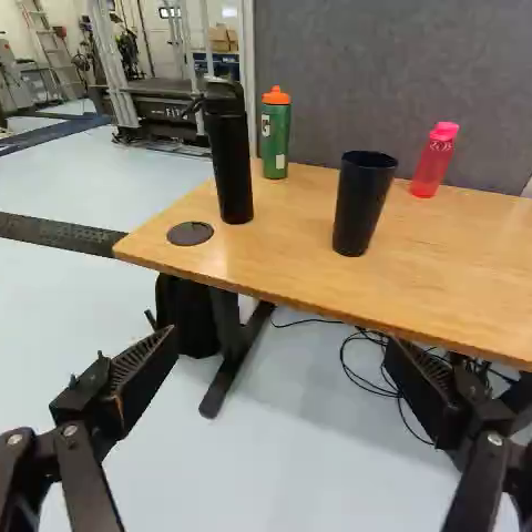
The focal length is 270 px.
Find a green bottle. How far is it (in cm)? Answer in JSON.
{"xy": [276, 143], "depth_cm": 69.2}
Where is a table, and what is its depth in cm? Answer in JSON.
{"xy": [493, 238], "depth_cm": 54.9}
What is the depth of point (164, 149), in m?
3.078
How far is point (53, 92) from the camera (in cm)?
548.1
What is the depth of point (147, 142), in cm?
323.3
